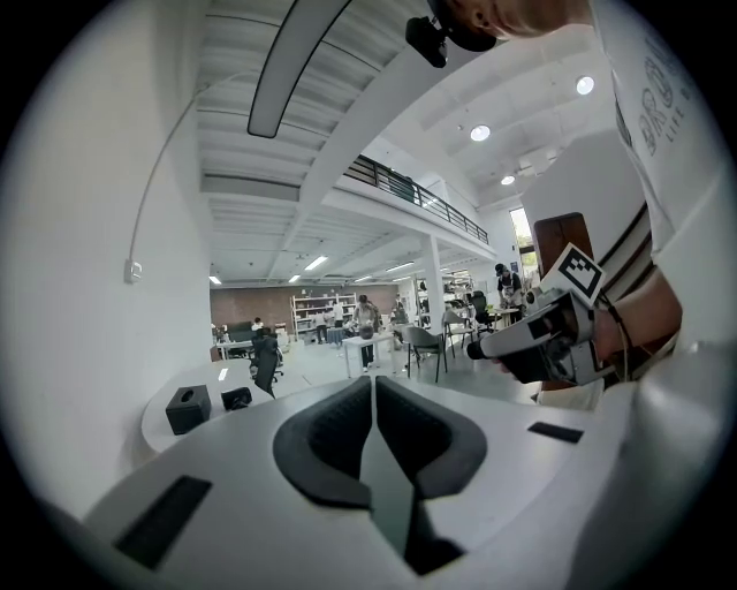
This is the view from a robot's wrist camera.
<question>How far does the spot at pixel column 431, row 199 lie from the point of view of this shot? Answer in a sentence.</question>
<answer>Measured from the camera, the spot at pixel column 431, row 199 is 3.74 meters away.</answer>
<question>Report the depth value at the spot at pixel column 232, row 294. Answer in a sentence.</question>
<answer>Along the camera's viewing axis, the spot at pixel column 232, row 294 is 4.90 meters out.</answer>
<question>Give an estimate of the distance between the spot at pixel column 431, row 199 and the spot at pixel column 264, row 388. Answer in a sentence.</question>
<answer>From the spot at pixel column 431, row 199 to the spot at pixel column 264, row 388 it is 4.76 meters.</answer>
